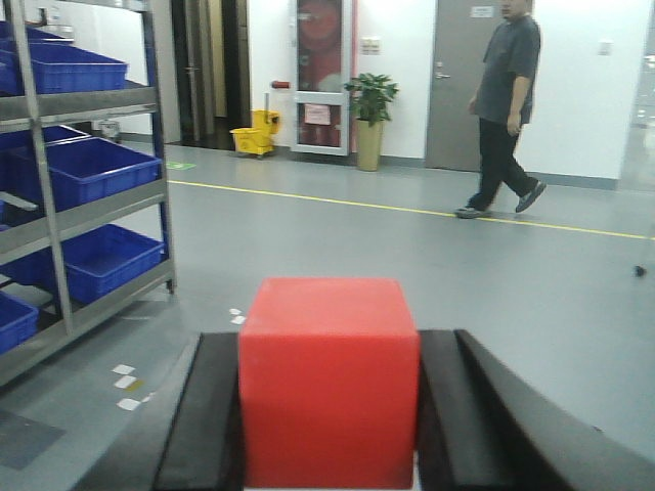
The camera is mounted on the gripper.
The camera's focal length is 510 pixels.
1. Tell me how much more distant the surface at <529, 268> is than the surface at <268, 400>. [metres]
Roughly 2.65m farther from the camera.
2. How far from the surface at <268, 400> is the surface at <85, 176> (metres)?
Straight line: 2.39m.
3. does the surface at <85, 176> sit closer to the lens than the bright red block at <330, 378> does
no
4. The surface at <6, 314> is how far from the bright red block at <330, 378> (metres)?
Best guess: 2.04m.
